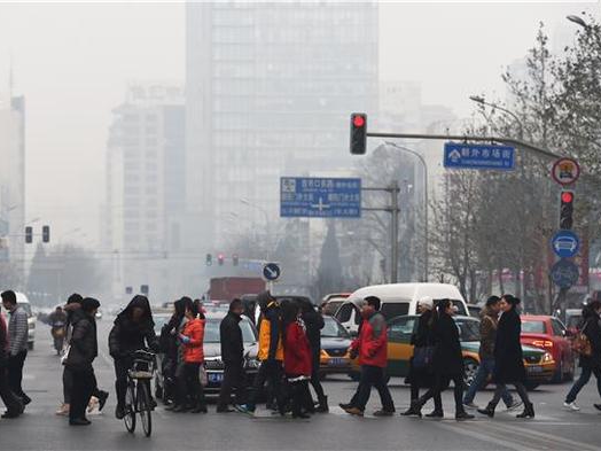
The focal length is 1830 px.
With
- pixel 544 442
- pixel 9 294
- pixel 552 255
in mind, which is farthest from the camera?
pixel 552 255

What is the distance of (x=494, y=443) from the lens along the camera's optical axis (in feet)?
64.2

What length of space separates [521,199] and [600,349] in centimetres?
3942

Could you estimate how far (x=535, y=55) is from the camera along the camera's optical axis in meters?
61.8

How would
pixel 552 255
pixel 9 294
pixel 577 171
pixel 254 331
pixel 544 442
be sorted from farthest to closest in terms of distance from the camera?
pixel 552 255 > pixel 577 171 > pixel 254 331 > pixel 9 294 > pixel 544 442

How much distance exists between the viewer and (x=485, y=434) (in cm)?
2106

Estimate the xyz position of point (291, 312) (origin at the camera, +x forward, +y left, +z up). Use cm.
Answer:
(2394, 11, -114)

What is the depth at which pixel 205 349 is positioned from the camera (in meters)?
27.7

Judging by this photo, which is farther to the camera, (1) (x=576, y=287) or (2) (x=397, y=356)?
(1) (x=576, y=287)

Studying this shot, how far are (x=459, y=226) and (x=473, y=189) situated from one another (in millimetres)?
1589

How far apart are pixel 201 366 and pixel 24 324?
2.49m

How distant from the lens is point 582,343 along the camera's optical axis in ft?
87.2

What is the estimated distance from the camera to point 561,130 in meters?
46.9

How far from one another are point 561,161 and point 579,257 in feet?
96.1

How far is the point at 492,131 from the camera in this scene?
69005 millimetres

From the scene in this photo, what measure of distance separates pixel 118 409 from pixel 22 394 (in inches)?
158

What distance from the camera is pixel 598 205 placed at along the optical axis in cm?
4929

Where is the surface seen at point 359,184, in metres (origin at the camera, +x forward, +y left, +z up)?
(72.63, -2.34, 1.64)

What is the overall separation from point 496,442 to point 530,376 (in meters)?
14.3

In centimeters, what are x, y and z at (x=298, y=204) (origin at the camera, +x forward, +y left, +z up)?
(7281, 7, 82)

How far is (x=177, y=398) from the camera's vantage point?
25.3 m

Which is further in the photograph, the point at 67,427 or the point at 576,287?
the point at 576,287

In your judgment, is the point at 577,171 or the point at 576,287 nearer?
the point at 577,171
